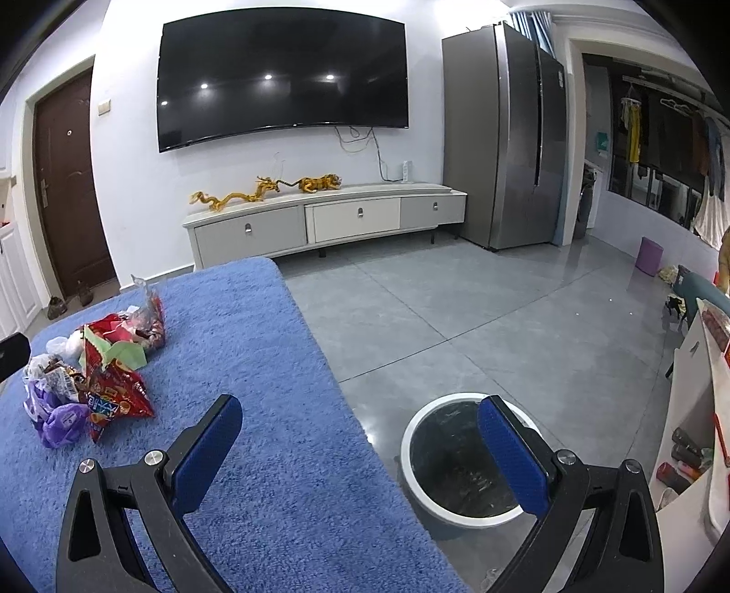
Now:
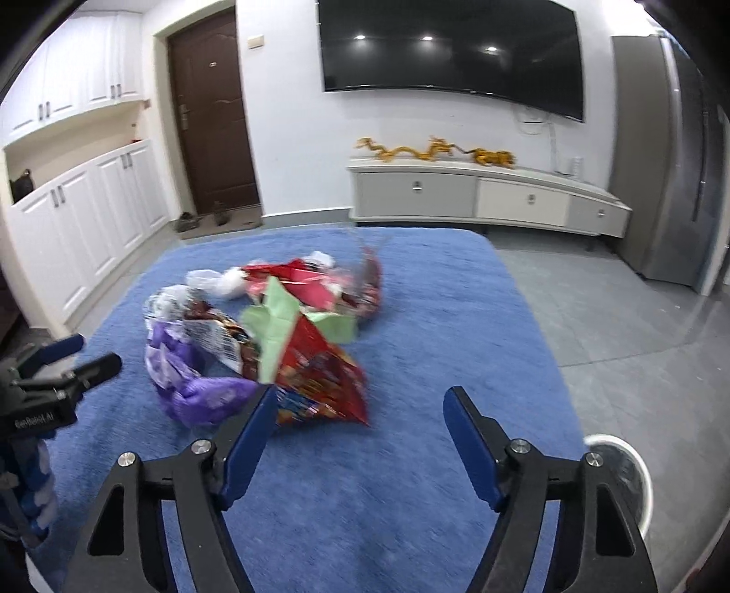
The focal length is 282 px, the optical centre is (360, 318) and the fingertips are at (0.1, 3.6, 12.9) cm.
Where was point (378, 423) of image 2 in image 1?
[161, 414]
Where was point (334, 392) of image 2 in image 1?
[125, 395]
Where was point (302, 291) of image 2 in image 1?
[115, 337]
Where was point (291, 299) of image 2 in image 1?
[102, 342]
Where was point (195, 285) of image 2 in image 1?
[52, 352]
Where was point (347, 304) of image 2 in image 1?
[142, 337]
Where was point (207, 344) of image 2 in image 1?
[60, 388]
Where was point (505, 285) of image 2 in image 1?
[274, 292]
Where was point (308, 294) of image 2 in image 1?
[118, 338]
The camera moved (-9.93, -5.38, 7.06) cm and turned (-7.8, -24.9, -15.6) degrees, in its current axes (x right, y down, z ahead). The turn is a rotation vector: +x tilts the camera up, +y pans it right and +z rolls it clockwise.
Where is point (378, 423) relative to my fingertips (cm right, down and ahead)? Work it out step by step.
In image 1: (161, 414)
Lens distortion: noticeable, but triangulation still works here
Without the rotation = (161, 414) rotated by (7.8, 24.9, 15.6) degrees = (301, 329)
Shift in y = 329 - 423 = -94 px
Pixels from centre = 329 - 318 = 11 px
Depth = (focal length * move down - pixels from centre * move ahead) / shift = (282 * (-5.38) - 11 * 7.06) / (-94) = (-1517.16 - 77.66) / (-94) = -1594.82 / (-94) = 17.0 cm
Right of the camera: about 1.2 cm
Down from the camera: about 6.7 cm
Offset = (right, down, depth) - fingertips = (1.2, 6.7, 17.0) - (0.1, 3.6, 12.9) = (1.1, 3.1, 4.1) cm
Would closing now pinch that exact spot? no
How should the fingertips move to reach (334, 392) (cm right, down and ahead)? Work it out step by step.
In image 1: (125, 395)
Lens distortion: noticeable, but triangulation still works here
Without the rotation = (125, 395) rotated by (7.8, 24.9, 15.6) degrees = (281, 307)
Shift in y = 307 - 392 = -85 px
Pixels from centre = 307 - 318 = -11 px
Depth = (focal length * move down - pixels from centre * move ahead) / shift = (282 * (-5.38) - (-11) * 7.06) / (-85) = (-1517.16 - (-77.66)) / (-85) = -1439.5 / (-85) = 16.9 cm
Right of the camera: about -1.6 cm
Down from the camera: about 4.6 cm
Offset = (right, down, depth) - fingertips = (-1.6, 4.6, 16.9) - (0.1, 3.6, 12.9) = (-1.7, 1.0, 4.0) cm
Would closing now pinch that exact spot? no
